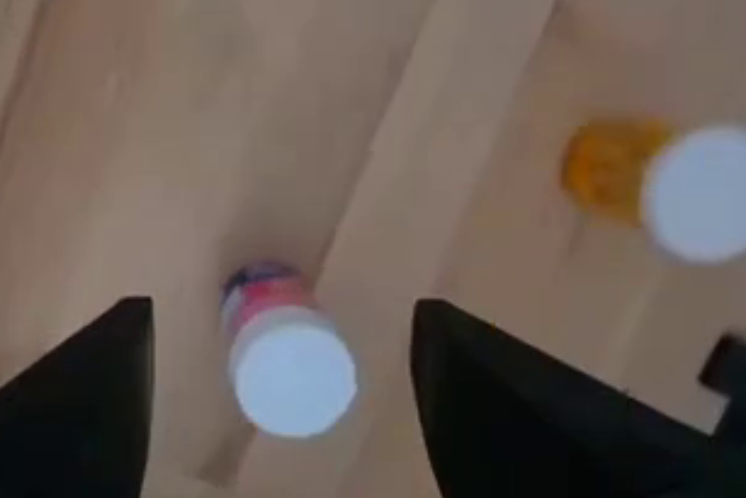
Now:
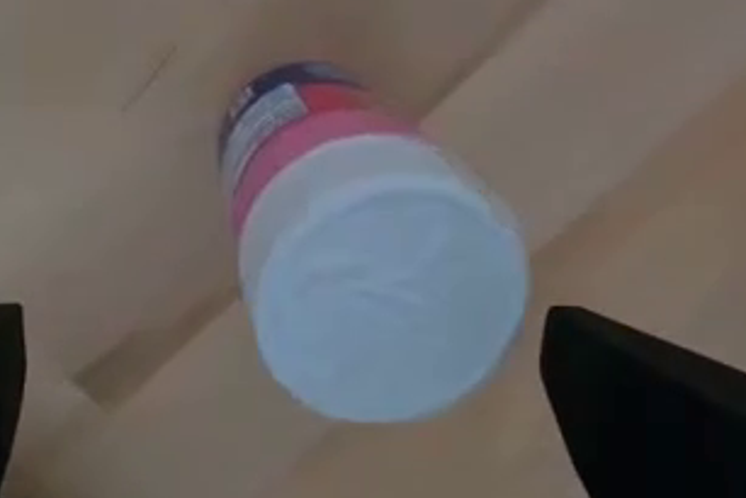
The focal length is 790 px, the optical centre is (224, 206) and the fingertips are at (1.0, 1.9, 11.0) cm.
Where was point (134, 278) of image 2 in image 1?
[208, 405]
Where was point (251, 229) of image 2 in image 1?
[234, 367]
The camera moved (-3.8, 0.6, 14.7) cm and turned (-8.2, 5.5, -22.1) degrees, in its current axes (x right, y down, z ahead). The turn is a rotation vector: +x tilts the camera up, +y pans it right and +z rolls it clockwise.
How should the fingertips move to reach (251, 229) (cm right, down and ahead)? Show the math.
Same point in image 1: (234, 367)
Lens distortion: small
Without the rotation = (234, 367) rotated by (8.2, -5.5, 22.1) degrees = (121, 233)
Parallax in x = 121 - 251 = -130 px
Pixels from centre = 121 - 224 = -103 px
Depth = (focal length * move right - pixels from centre * move ahead) / parallax = (790 * (-3.8) - (-103) * 14.7) / (-130) = (-3002 - (-1514.1)) / (-130) = -1487.9 / (-130) = 11.4 cm
Right of the camera = (x - centre x) * depth / focal length = (251 - 224) * 11.4 / 790 = 0.4 cm
Down from the camera = (y - centre y) * depth / focal length = (229 - 206) * 11.4 / 790 = 0.3 cm
From the fingertips = (right, down, depth) - fingertips = (0.4, 0.3, 11.4) - (1.0, 1.9, 11.0) = (-0.6, -1.6, 0.4) cm
Would closing now pinch that exact spot? maybe
